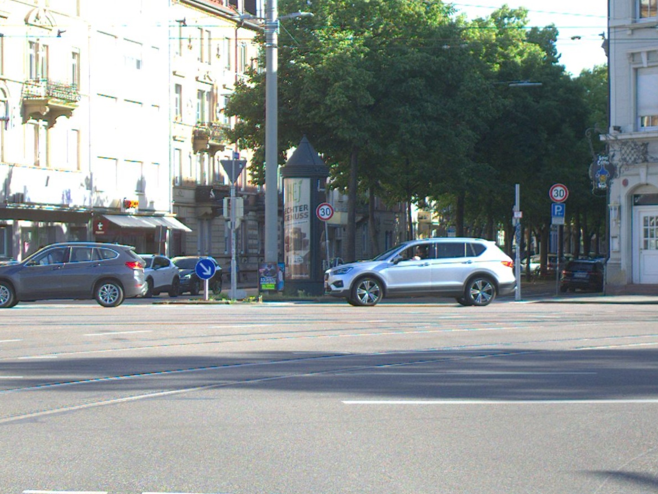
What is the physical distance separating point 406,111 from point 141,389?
170 feet

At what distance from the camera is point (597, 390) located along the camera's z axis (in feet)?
62.0

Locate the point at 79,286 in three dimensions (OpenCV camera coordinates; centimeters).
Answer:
(-613, 95, 4720)

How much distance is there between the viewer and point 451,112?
69.1 metres

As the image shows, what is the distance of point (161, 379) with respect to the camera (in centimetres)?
1955

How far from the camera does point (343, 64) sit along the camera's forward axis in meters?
66.8

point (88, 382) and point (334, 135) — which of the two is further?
point (334, 135)

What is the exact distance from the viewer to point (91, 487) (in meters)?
11.2

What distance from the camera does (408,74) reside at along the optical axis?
6841cm

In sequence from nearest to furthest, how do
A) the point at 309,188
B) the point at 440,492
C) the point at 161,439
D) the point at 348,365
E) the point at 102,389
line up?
1. the point at 440,492
2. the point at 161,439
3. the point at 102,389
4. the point at 348,365
5. the point at 309,188

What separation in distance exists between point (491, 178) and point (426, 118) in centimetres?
1118

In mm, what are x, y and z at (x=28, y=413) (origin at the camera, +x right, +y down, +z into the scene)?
(-2435, 1340, 15517)

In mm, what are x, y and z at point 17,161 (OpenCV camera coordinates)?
(-12608, -3441, 77561)

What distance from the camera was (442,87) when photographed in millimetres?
69360

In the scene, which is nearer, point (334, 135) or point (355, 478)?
point (355, 478)

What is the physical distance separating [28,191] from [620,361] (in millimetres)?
58238

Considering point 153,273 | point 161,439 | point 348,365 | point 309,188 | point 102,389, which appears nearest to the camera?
point 161,439

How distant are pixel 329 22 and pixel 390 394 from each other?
174 feet

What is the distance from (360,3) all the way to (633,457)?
5611 centimetres

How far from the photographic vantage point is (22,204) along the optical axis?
250 feet

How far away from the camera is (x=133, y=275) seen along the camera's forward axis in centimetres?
4727

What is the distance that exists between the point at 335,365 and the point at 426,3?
4764 cm

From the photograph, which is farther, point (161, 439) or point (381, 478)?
point (161, 439)
